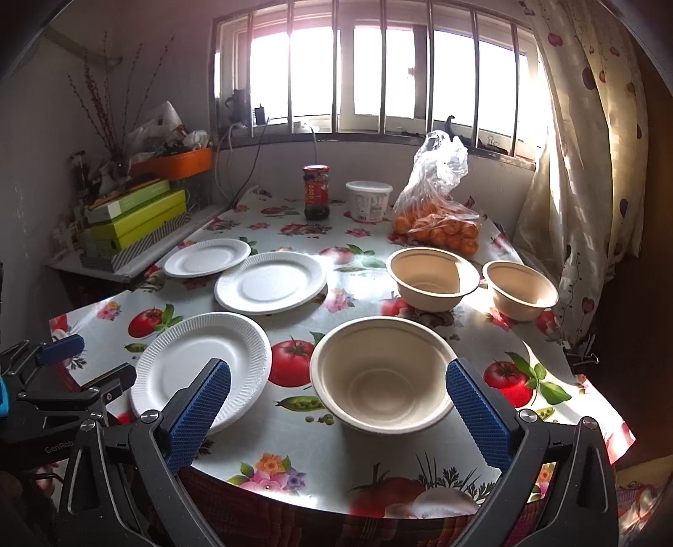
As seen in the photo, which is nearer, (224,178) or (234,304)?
(234,304)

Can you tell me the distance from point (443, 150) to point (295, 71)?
0.55 meters

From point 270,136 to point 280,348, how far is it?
70.1 centimetres

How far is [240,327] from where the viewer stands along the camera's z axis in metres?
0.29

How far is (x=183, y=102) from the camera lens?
628 mm

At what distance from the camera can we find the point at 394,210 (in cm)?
54.8

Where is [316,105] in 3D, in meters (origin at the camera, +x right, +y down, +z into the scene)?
(-0.062, -0.563, 0.666)

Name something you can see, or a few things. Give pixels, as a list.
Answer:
- barred window [370, 71]

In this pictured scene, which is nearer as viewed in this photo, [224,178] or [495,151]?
[495,151]

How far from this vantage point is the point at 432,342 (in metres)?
0.24

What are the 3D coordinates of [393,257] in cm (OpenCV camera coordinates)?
(8.3, -4.1, 36.6)

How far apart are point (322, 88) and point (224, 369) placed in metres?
0.84

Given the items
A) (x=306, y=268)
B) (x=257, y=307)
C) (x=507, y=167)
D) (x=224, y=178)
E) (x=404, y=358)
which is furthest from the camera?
(x=224, y=178)

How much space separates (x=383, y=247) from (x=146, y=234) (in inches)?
23.33

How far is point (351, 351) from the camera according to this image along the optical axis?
253 millimetres

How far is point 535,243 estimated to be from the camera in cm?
63.3

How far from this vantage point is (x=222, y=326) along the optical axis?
0.30m

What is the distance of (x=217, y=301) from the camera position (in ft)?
1.19
